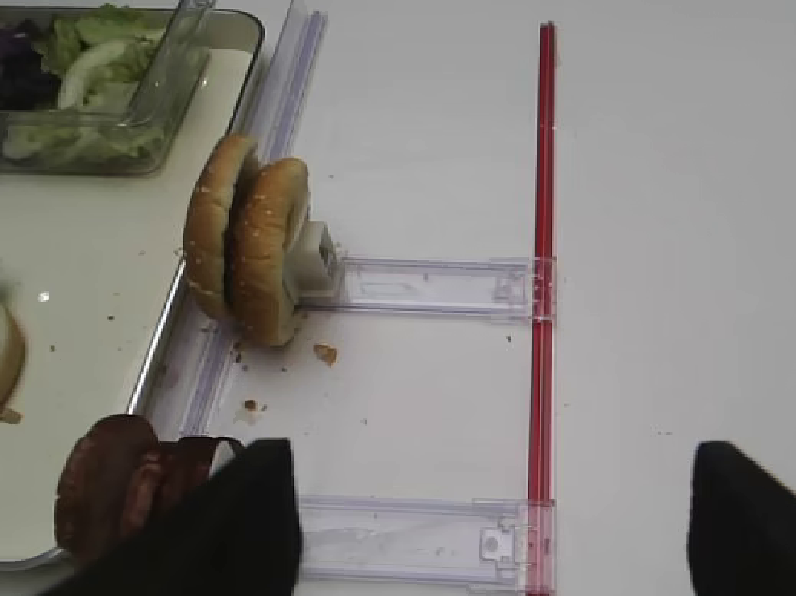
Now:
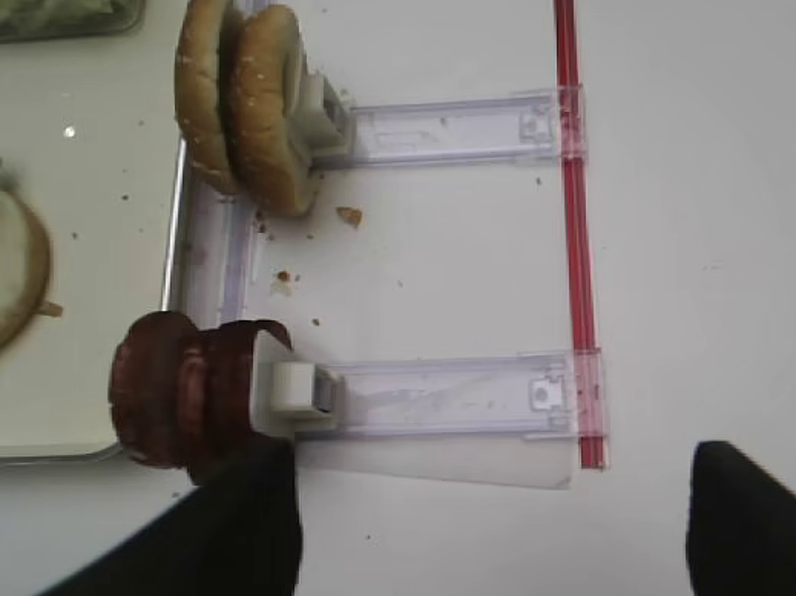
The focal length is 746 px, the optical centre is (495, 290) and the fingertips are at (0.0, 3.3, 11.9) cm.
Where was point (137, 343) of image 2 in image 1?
[100, 437]
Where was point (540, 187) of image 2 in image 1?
[510, 344]
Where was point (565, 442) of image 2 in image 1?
out of view
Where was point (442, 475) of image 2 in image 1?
out of view
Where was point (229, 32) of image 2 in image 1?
[245, 175]
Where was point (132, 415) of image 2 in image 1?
[76, 510]
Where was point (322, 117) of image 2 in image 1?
[317, 259]
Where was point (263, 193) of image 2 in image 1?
[247, 320]
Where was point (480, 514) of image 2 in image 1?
out of view
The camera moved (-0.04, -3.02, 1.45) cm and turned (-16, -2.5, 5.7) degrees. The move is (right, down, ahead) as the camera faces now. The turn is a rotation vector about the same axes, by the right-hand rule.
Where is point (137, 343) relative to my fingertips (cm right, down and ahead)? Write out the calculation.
Match in image 1: (100, 437)
Lens distortion: small
Without the rotation = (100, 437) rotated by (16, 2.5, -5.7) degrees = (154, 261)
Shift in y = 261 − 343 = -82 px
Pixels from centre = 261 − 290 = -29 px
Depth = (focal length × move down − pixels from centre × move ahead) ÷ shift = (746 × (-3.02) − (-29) × 1.45) ÷ (-82) = (-2252.92 − (-42.05)) ÷ (-82) = -2210.87 ÷ (-82) = 27.0 cm
Right of the camera ≈ -12.8 cm
Down from the camera ≈ 1.9 cm
From the fingertips = (right, down, depth) − fingertips = (-12.8, 1.9, 27.0) − (0.0, 3.3, 11.9) = (-12.8, -1.4, 15.1) cm
Would the fingertips close on that exact spot? no
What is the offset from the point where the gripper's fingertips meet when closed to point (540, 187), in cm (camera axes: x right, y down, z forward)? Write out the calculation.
Match in image 1: (510, 344)
Lens distortion: small
Without the rotation = (510, 344) rotated by (16, 2.5, -5.7) degrees = (538, 130)
Shift in y = 130 − 187 = -57 px
Pixels from centre = 130 − 290 = -160 px
Depth = (focal length × move down − pixels from centre × move ahead) ÷ shift = (746 × (-3.02) − (-160) × 1.45) ÷ (-57) = (-2252.92 − (-232)) ÷ (-57) = -2020.92 ÷ (-57) = 35.5 cm
Right of the camera = (x − centre x) × depth ÷ focal length = (540 − 495) × 35.5 ÷ 746 = 2.1 cm
Down from the camera = (y − centre y) × depth ÷ focal length = (187 − 290) × 35.5 ÷ 746 = -4.9 cm
From the fingertips = (right, down, depth) − fingertips = (2.1, -4.9, 35.5) − (0.0, 3.3, 11.9) = (2.1, -8.2, 23.6) cm
Would the fingertips close on that exact spot? no
